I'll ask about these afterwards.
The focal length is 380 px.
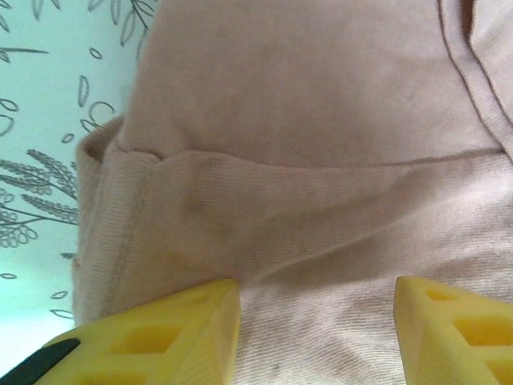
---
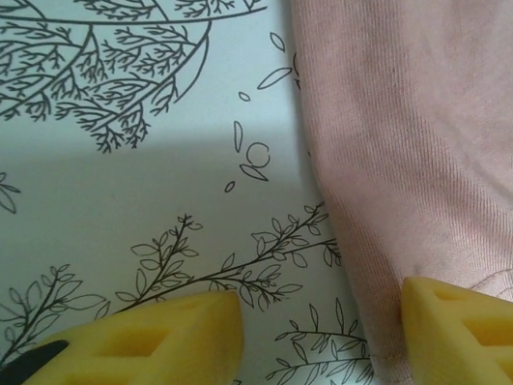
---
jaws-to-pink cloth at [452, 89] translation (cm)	3.7 right, 4.4 up and 3.2 forward
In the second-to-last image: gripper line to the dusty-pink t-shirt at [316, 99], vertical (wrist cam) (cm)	4.3 up
